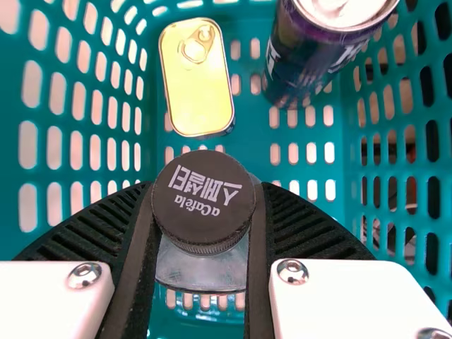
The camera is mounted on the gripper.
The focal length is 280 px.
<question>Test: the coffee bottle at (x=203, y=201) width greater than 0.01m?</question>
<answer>yes</answer>
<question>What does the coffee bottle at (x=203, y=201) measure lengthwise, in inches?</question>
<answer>2.3in</answer>
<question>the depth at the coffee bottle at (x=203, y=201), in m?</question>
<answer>0.104m</answer>
